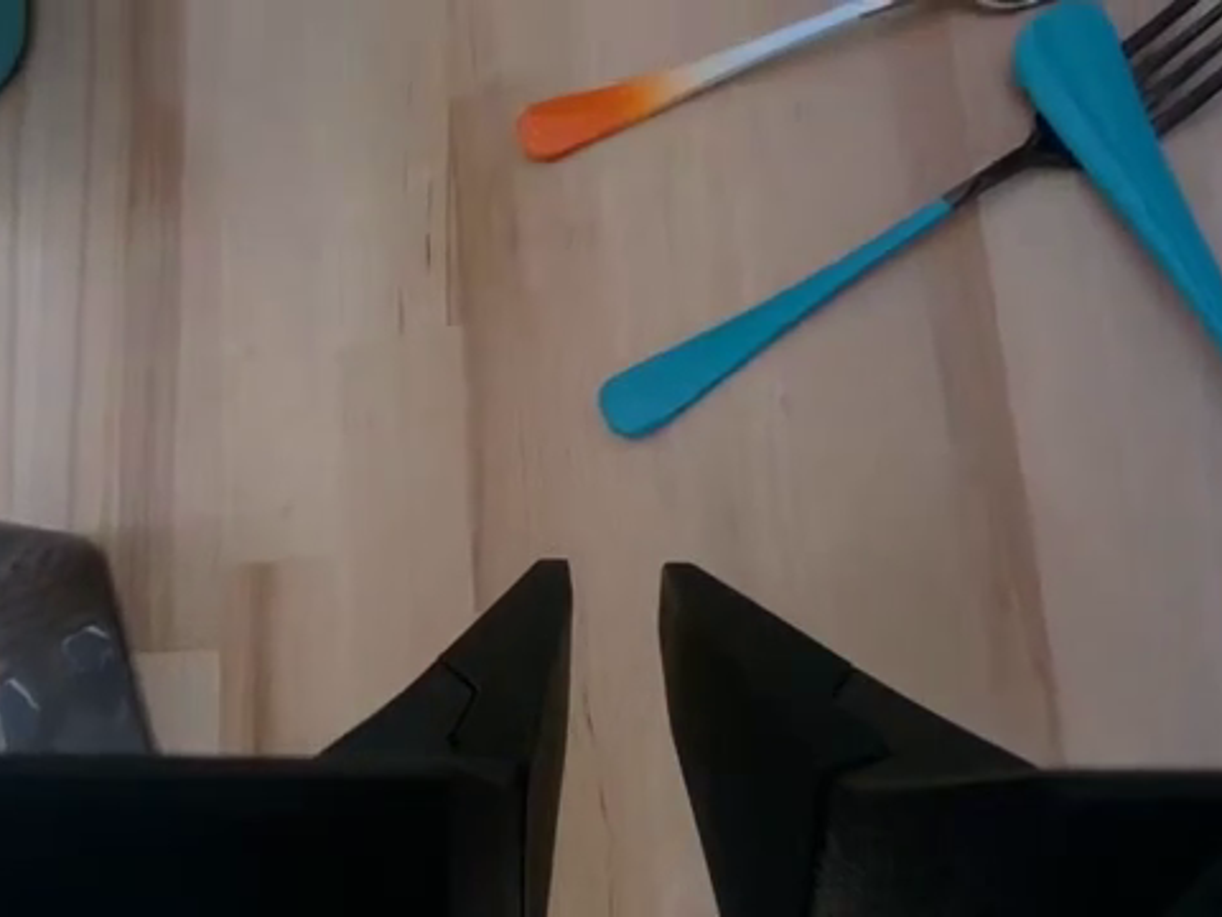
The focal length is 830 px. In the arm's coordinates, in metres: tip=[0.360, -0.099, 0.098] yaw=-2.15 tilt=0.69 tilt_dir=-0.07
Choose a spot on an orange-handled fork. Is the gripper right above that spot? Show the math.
Orange-handled fork: at (574, 118)
Spot straight below the gripper: (753, 637)
Error right in the picture ≈ -0.039 m
Error up in the picture ≈ 0.147 m
Picture right, in the arm's axes = (cos(yaw), sin(yaw)) = (cos(-2.15), sin(-2.15)) = (-0.547, -0.837)
Picture up, in the arm's axes = (-sin(yaw), cos(yaw)) = (0.837, -0.547)
Move = error right × picture right + error up × picture up = -0.039 × (-0.547, -0.837) + 0.147 × (0.837, -0.547) = (0.144, -0.048) m
New position = tip + move = (0.360, -0.099) + (0.144, -0.048) = (0.504, -0.147) m
Length of the move = √(0.144² + (-0.048)²) = 0.152 m
Lined up (within 0.02 m)? 0.152 ≥ 0.02, so no
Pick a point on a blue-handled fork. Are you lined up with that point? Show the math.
Blue-handled fork: at (653, 393)
Spot straight below the gripper: (753, 637)
Error right in the picture ≈ -0.021 m
Error up in the picture ≈ 0.063 m
Picture right, in the arm's axes = (cos(yaw), sin(yaw)) = (cos(-2.15), sin(-2.15)) = (-0.547, -0.837)
Picture up, in the arm's axes = (-sin(yaw), cos(yaw)) = (0.837, -0.547)
Move = error right × picture right + error up × picture up = -0.021 × (-0.547, -0.837) + 0.063 × (0.837, -0.547) = (0.064, -0.017) m
New position = tip + move = (0.360, -0.099) + (0.064, -0.017) = (0.424, -0.116) m
Length of the move = √(0.064² + (-0.017)²) = 0.066 m
Lined up (within 0.02 m)? 0.066 ≥ 0.02, so no
